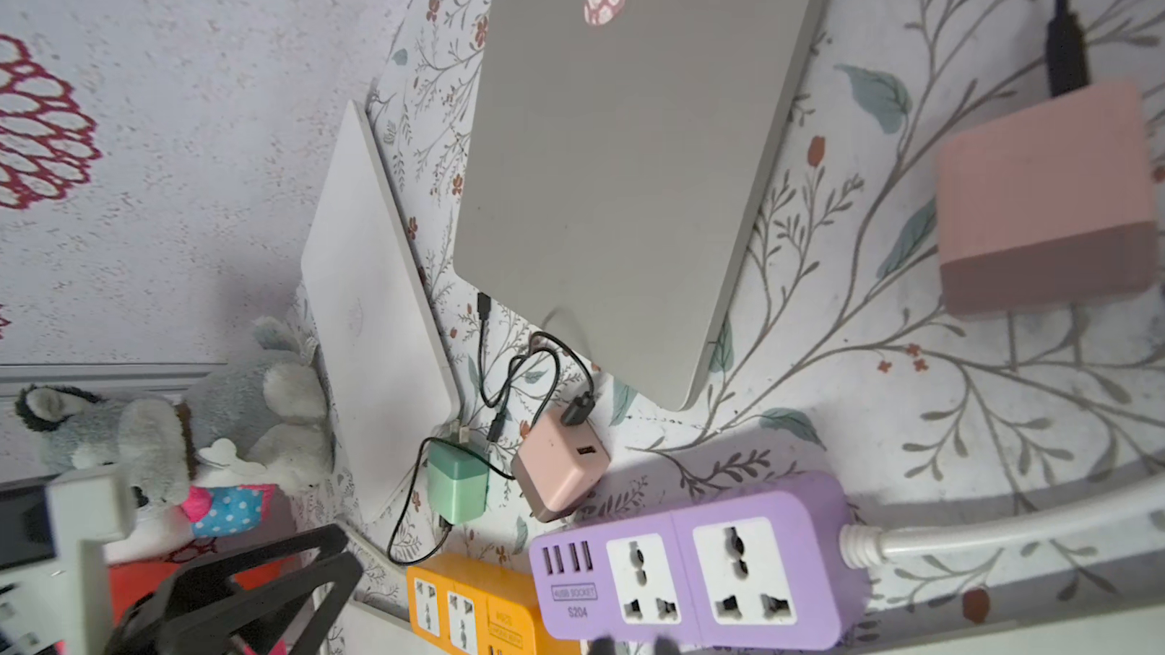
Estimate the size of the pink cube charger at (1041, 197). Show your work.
Physical size ≈ 4.6 cm
Endpoints: (1029, 108), (1057, 304)
Size in pixels = sqrt((1057 - 1029)^2 + (304 - 108)^2) = 198 px
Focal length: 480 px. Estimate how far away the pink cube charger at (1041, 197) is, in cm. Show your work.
Distance = focal length * physical size / size in pixels = 480 * 4.6 / 198 = 11.2 cm
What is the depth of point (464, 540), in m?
0.368
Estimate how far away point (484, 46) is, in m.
0.289
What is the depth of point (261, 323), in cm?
57.3
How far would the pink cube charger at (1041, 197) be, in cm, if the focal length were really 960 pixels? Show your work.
Distance = focal length * physical size / size in pixels = 960 * 4.6 / 198 = 22.3 cm
